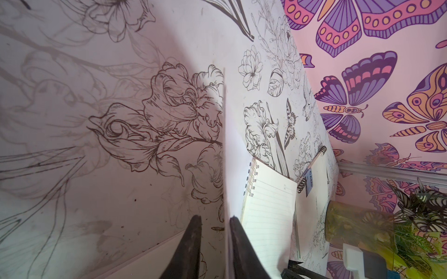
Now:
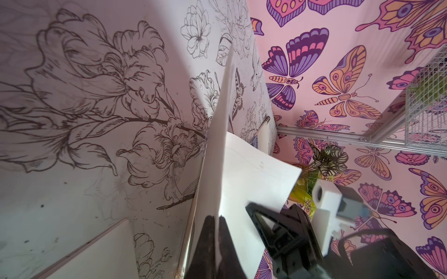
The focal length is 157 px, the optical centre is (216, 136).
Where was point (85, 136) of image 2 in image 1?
[167, 149]
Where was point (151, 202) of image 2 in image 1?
[207, 220]
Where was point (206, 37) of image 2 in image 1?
[258, 73]
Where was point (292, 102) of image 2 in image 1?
[356, 134]
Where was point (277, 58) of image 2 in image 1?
[332, 87]
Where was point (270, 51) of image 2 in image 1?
[323, 82]
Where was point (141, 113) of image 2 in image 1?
[205, 134]
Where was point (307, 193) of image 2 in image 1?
[398, 255]
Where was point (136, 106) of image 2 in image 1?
[202, 129]
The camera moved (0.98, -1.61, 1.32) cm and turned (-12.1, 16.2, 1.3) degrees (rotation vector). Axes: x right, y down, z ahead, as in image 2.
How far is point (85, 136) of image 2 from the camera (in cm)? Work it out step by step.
Match in image 1: (167, 149)
Lens distortion: small
With the camera's turn undone = (167, 149) rotated by (12.1, -16.2, -1.3) degrees = (111, 117)
Parallax in x = 111 - 85 = 26 px
Pixels from centre = 111 - 216 = -105 px
Depth = (focal length × move right - pixels from centre × move ahead) / parallax = (157 × 0.98 - (-105) × 1.32) / 26 = (153.86 - (-138.6)) / 26 = 292.46 / 26 = 11.2 cm
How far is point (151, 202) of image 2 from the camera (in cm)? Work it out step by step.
Match in image 1: (207, 220)
Lens distortion: small, but non-square pixels can throw off triangulation
Estimated depth ≈ 17.1 cm
